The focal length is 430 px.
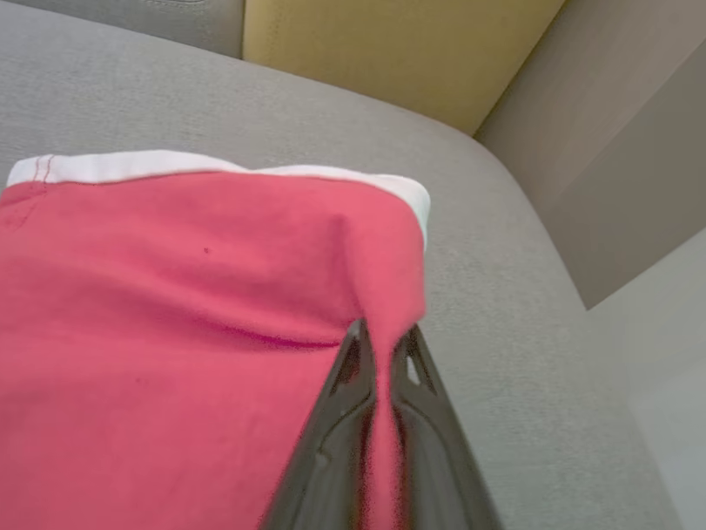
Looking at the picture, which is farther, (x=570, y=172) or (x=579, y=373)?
(x=570, y=172)

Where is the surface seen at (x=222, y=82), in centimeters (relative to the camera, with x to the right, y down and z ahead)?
(-10.2, -14.4, 34.5)

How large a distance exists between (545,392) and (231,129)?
10.86 inches

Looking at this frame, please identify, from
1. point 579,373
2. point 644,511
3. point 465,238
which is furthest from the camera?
point 465,238

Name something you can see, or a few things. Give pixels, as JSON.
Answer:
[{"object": "folded red garment", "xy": [123, 310]}]

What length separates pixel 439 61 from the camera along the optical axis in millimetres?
446

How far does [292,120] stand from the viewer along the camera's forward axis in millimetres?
350

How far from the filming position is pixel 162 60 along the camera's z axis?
33.5cm

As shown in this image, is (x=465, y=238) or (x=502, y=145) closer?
(x=465, y=238)

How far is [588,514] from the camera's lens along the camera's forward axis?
23.2 cm

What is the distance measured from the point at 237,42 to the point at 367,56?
172mm

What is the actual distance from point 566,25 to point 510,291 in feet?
0.896

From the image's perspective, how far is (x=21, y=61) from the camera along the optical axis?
0.920 feet

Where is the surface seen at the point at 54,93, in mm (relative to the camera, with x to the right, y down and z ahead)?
(-184, -106, 271)

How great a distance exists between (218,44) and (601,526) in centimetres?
55.5

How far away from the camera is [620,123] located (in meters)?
0.355

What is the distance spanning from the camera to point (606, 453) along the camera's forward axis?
0.265 m

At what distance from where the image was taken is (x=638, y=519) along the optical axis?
24.5cm
